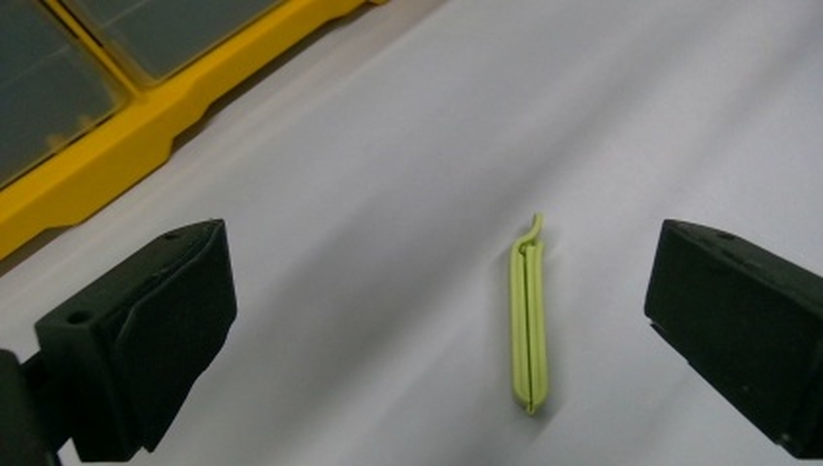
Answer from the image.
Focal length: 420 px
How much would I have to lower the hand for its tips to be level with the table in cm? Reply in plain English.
I'd estimate 4.2cm.

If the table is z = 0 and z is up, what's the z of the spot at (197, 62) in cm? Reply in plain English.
Its height is 2.5cm.

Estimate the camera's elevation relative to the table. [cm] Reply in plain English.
It's 14.5cm up.

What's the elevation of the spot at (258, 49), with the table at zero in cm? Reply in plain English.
Its height is 1.8cm.

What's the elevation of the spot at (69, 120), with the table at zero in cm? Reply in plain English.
It's 3.3cm up.

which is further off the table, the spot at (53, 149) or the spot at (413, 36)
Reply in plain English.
It's the spot at (53, 149).

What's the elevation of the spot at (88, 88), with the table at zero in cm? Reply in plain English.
It's 4.0cm up.

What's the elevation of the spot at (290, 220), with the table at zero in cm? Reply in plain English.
It's 0.0cm up.

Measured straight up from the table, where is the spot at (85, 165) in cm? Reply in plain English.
Its height is 2.2cm.

